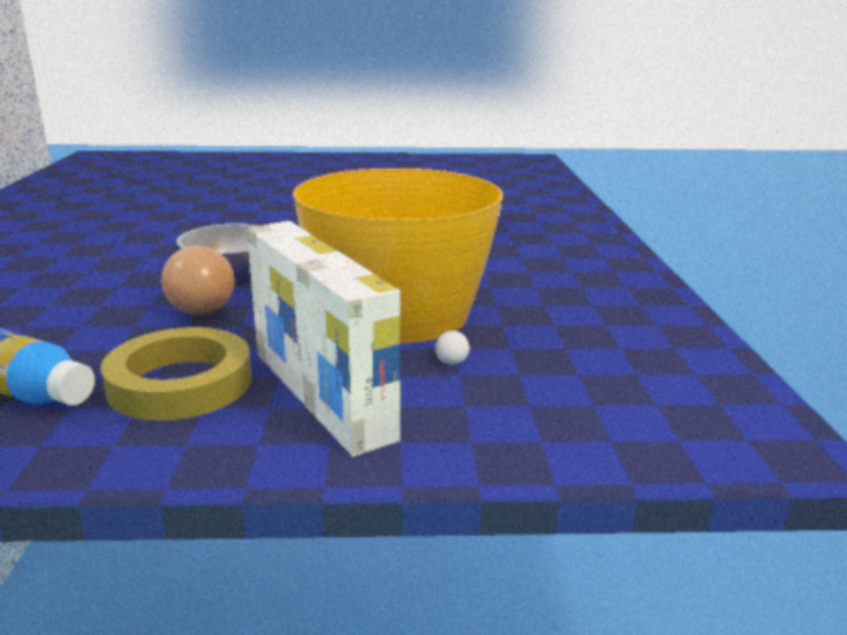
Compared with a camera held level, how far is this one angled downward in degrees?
24°.

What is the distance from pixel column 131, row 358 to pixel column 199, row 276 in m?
0.12 metres.

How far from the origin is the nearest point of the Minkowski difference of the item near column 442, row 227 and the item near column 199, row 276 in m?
0.08 metres.

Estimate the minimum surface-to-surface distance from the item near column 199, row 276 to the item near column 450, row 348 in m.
0.21 metres.

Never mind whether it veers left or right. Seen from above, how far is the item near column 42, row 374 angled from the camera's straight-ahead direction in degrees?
64°.

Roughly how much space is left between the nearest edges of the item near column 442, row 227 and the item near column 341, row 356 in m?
0.02 metres.

